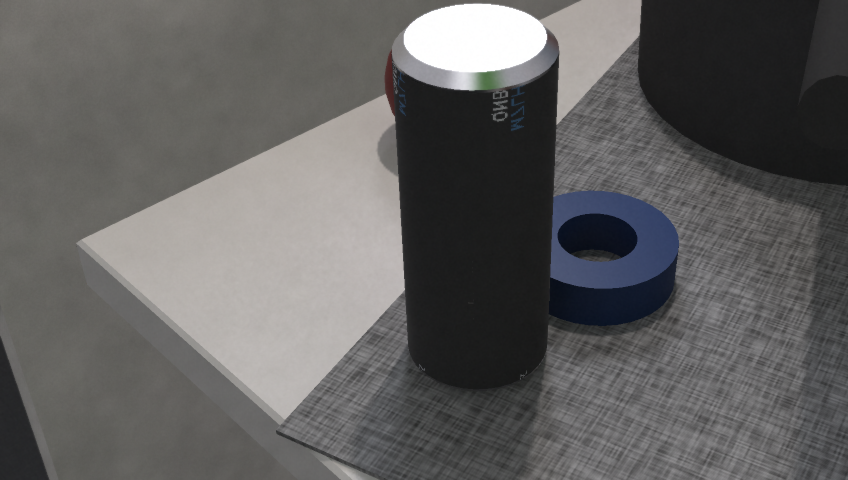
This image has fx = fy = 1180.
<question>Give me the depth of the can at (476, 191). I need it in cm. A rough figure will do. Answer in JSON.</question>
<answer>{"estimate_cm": 37}</answer>
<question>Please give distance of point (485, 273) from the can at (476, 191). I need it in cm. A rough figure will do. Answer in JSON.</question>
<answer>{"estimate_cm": 3}</answer>
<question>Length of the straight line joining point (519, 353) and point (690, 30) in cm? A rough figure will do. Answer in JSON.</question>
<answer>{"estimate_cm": 19}</answer>
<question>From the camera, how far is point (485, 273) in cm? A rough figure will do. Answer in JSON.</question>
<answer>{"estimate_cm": 40}</answer>
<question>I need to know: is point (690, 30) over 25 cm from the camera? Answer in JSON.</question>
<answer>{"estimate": true}</answer>
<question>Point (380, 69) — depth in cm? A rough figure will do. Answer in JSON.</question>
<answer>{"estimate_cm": 76}</answer>
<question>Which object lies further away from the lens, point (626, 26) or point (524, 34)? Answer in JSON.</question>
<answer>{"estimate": "point (626, 26)"}</answer>
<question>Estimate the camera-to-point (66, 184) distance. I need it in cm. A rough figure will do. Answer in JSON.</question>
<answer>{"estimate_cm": 64}</answer>
